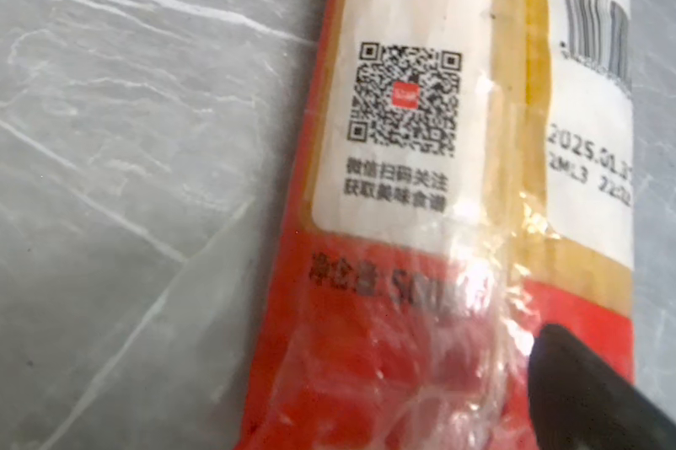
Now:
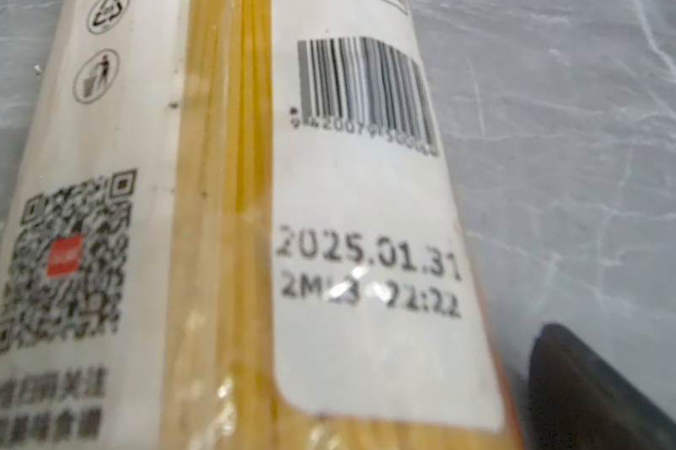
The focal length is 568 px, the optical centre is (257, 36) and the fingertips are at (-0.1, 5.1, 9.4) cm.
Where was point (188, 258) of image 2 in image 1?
[496, 125]
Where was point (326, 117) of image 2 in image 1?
[585, 57]
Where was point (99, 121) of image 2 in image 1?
[426, 4]
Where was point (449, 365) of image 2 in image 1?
[621, 230]
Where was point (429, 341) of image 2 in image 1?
[615, 215]
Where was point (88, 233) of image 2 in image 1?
[424, 85]
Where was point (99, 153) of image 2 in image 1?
[428, 30]
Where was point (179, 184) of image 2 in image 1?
[492, 74]
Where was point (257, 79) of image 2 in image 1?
[538, 10]
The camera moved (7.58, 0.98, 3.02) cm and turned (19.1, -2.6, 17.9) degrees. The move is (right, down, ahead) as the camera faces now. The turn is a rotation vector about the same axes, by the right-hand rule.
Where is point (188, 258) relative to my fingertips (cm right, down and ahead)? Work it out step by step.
Match in image 1: (496, 125)
Lens distortion: small
Without the rotation = (496, 125) rotated by (-19.1, 2.6, -17.9) degrees = (600, 242)
Disparity in x = 600 − 188 = 412 px
Pixels from centre = 600 − 257 = 343 px
Depth = (focal length × move right − pixels from centre × move ahead) ÷ disparity = (568 × 7.58 − 343 × 3.02) ÷ 412 = (4305.44 − 1035.86) ÷ 412 = 3269.58 ÷ 412 = 7.9 cm
Right of the camera ≈ -1.0 cm
Down from the camera ≈ 2.9 cm
Offset = (right, down, depth) − fingertips = (-1.0, 2.9, 7.9) − (-0.1, 5.1, 9.4) = (-0.9, -2.2, -1.5) cm
Between the fingers? no
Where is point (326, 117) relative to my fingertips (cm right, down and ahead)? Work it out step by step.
Match in image 1: (585, 57)
Lens distortion: small
Without the rotation = (585, 57) rotated by (-19.1, 2.6, -17.9) degrees = (654, 139)
Disparity in x = 654 − 326 = 328 px
Pixels from centre = 654 − 257 = 397 px
Depth = (focal length × move right − pixels from centre × move ahead) ÷ disparity = (568 × 7.58 − 397 × 3.02) ÷ 328 = (4305.44 − 1198.94) ÷ 328 = 3106.5 ÷ 328 = 9.5 cm
Right of the camera = (x − centre x) × depth ÷ focal length = (326 − 257) × 9.5 ÷ 568 = 1.2 cm
Down from the camera = (y − centre y) × depth ÷ focal length = (117 − 36) × 9.5 ÷ 568 = 1.4 cm
Offset = (right, down, depth) − fingertips = (1.2, 1.4, 9.5) − (-0.1, 5.1, 9.4) = (1.3, -3.7, 0.1) cm
Between the fingers? no
